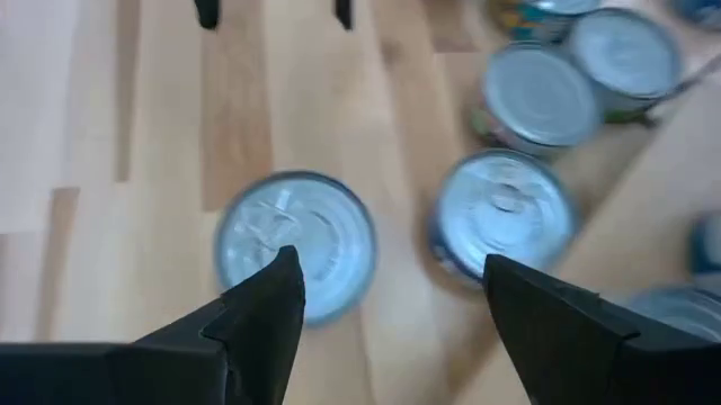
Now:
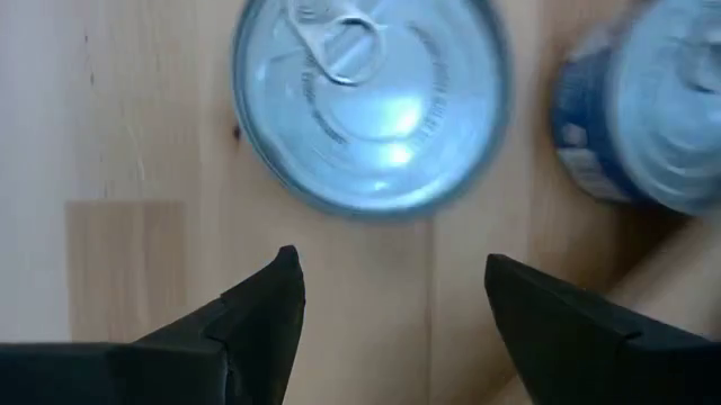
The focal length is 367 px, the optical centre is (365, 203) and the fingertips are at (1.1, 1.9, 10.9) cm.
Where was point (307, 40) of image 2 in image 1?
[255, 231]
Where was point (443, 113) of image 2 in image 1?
[338, 255]
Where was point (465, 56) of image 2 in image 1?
[346, 221]
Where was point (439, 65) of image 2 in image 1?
[332, 229]
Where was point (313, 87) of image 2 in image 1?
[260, 255]
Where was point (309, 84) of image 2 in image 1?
[258, 254]
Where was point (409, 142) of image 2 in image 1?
[320, 275]
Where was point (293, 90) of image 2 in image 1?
[249, 258]
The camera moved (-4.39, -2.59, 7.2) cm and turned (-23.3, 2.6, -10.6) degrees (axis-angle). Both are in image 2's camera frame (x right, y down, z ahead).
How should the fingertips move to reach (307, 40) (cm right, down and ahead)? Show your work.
In image 1: (255, 231)
Lens distortion: small
Without the rotation = (255, 231) rotated by (23.3, -2.6, 10.6) degrees = (240, 52)
Shift in x = 240 − 307 = -67 px
Pixels from centre = 240 − 365 = -125 px
Depth = (focal length × move right − pixels from centre × move ahead) / shift = (367 × (-4.39) − (-125) × 7.2) / (-67) = (-1611.13 − (-900)) / (-67) = -711.13 / (-67) = 10.6 cm
Right of the camera = (x − centre x) × depth / focal length = (307 − 365) × 10.6 / 367 = -1.7 cm
Down from the camera = (y − centre y) × depth / focal length = (40 − 203) × 10.6 / 367 = -4.7 cm
From the fingertips = (right, down, depth) − fingertips = (-1.7, -4.7, 10.6) − (1.1, 1.9, 10.9) = (-2.8, -6.6, -0.3) cm
If I closed now, would that point be between the fingertips? no
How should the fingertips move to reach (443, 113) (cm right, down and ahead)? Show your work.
In image 1: (338, 255)
Lens distortion: small
Without the rotation = (338, 255) rotated by (23.3, -2.6, 10.6) degrees = (325, 96)
Shift in x = 325 − 443 = -118 px
Pixels from centre = 325 − 365 = -40 px
Depth = (focal length × move right − pixels from centre × move ahead) / shift = (367 × (-4.39) − (-40) × 7.2) / (-118) = (-1611.13 − (-288)) / (-118) = -1323.13 / (-118) = 11.2 cm
Right of the camera = (x − centre x) × depth / focal length = (443 − 365) × 11.2 / 367 = 2.4 cm
Down from the camera = (y − centre y) × depth / focal length = (113 − 203) × 11.2 / 367 = -2.7 cm
From the fingertips = (right, down, depth) − fingertips = (2.4, -2.7, 11.2) − (1.1, 1.9, 10.9) = (1.3, -4.6, 0.3) cm
If I closed now, would that point be between the fingertips? no
